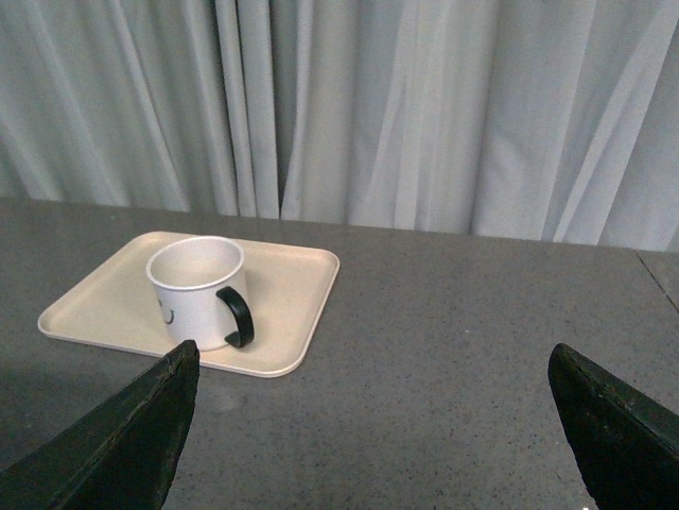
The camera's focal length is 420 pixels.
Input: Between the mug and the image centre, which has the smaller pixel x-coordinate, the centre or the object?
Output: The object
Input: If the mug is the target, which direction of camera turn would worsen the aim, right or left?
Output: Right
Input: If a conveyor moved the handle sideways until it reached the gripper, would it carry the handle left or right in the camera image?
Output: Right
